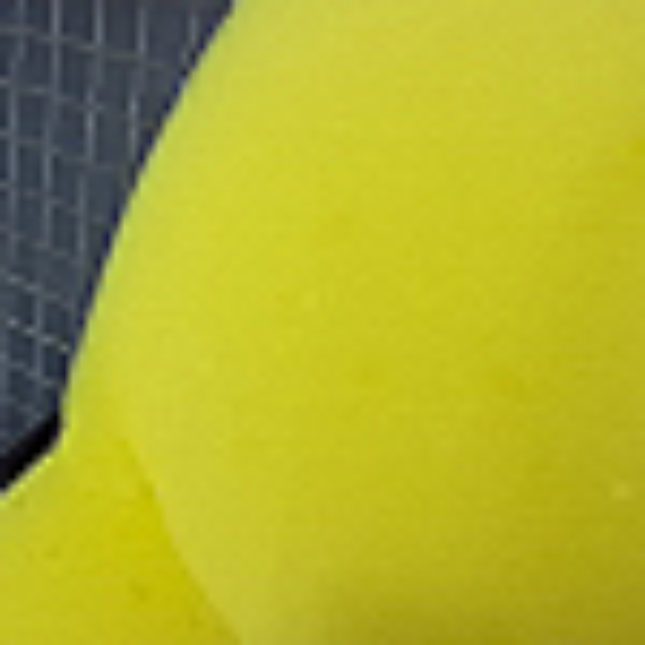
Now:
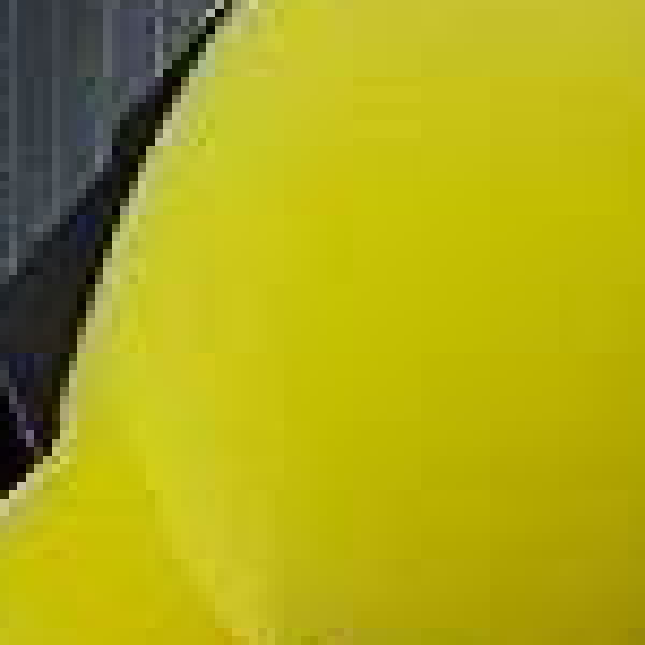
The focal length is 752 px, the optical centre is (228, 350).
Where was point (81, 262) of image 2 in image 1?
hidden
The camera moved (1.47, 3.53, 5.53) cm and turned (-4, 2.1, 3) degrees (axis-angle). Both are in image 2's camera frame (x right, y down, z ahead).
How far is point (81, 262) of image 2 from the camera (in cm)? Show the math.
Same point in image 1: hidden, so can't triangulate
Estimated depth ≈ 35.7 cm
